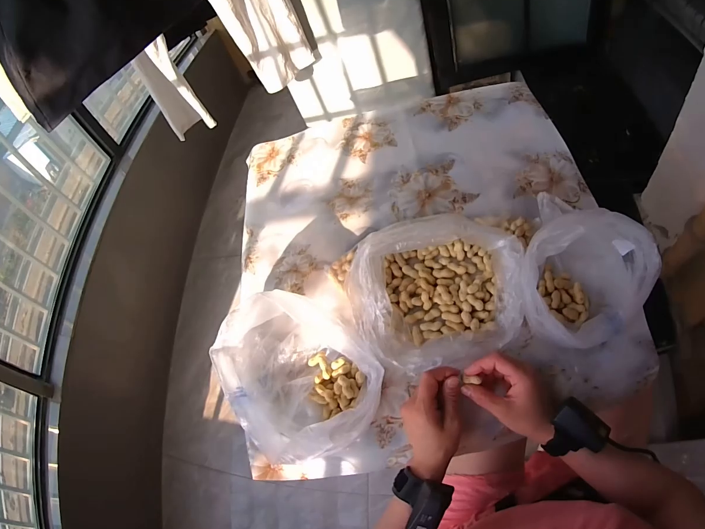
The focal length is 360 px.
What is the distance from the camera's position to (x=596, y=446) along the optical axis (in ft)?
0.91

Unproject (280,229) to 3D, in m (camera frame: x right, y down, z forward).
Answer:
(-0.127, -0.060, 0.621)

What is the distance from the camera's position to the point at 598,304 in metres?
0.41

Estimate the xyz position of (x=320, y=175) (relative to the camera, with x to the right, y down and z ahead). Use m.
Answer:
(-0.062, -0.164, 0.655)

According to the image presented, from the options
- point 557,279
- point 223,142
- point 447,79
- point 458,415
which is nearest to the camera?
point 458,415

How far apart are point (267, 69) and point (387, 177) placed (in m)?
0.66

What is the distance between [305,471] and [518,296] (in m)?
0.37

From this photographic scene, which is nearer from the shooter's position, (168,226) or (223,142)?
(168,226)

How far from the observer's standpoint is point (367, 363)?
440 mm

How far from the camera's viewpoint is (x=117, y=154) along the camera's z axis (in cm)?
112.2

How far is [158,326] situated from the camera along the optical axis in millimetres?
1187

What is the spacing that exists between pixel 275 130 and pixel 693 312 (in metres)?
1.78

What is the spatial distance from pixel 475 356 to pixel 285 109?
1.67 meters

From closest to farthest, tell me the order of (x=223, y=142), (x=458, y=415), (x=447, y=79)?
1. (x=458, y=415)
2. (x=447, y=79)
3. (x=223, y=142)

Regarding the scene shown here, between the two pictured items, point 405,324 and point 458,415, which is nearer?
point 458,415

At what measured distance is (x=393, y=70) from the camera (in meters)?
1.11

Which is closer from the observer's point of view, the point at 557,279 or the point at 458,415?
the point at 458,415

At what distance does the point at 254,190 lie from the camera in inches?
27.40

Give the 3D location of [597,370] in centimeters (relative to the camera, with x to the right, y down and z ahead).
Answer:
(31.0, 14.6, 37.0)

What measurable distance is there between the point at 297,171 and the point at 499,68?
1.06 m

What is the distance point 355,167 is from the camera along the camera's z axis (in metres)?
0.64

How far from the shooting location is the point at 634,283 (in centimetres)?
37.7

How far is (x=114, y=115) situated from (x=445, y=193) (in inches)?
75.56
